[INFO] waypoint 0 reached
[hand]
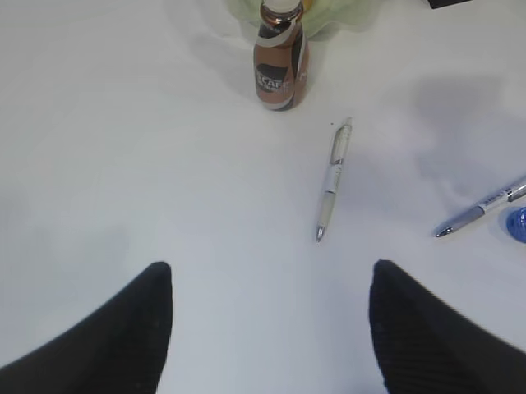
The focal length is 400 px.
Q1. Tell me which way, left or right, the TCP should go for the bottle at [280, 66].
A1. Right.

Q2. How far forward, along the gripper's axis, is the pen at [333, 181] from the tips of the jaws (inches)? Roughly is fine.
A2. ~12in.

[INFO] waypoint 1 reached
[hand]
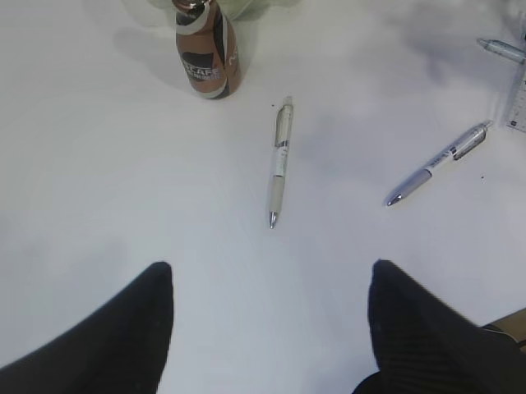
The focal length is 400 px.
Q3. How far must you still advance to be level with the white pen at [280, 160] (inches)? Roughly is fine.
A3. ~12in.

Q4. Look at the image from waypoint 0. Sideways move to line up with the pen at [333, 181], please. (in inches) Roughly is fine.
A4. Right 3in.

